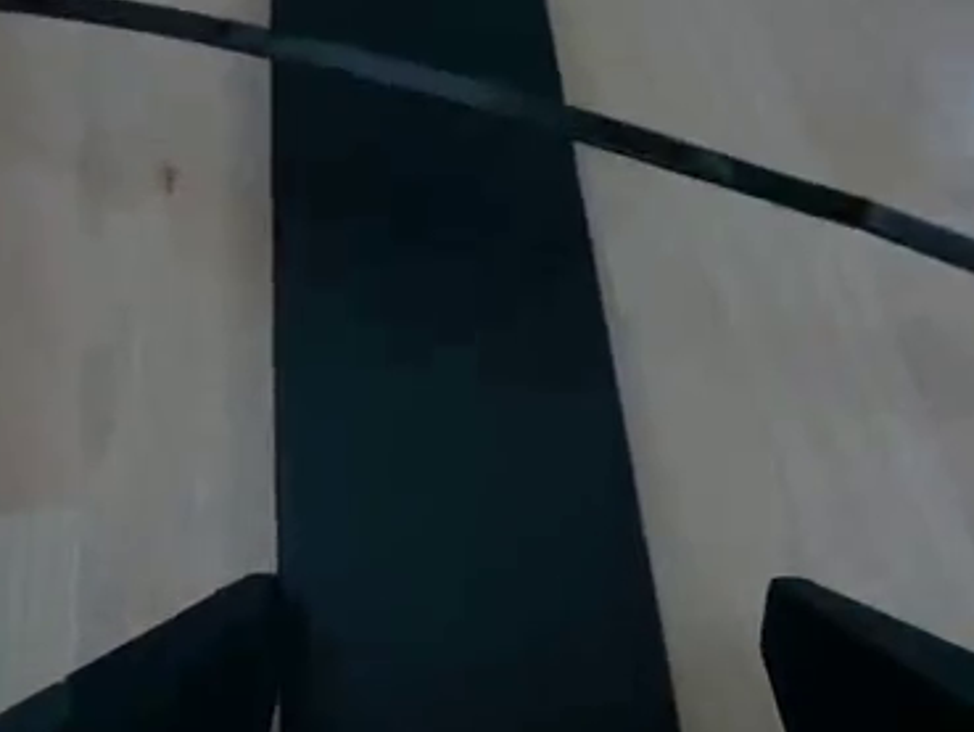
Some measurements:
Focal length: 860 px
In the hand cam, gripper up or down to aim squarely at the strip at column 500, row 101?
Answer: Up.
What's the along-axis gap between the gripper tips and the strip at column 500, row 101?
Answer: 5.7 centimetres.
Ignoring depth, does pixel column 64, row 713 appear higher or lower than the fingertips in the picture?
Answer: Lower.
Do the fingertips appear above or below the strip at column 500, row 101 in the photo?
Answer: Below.
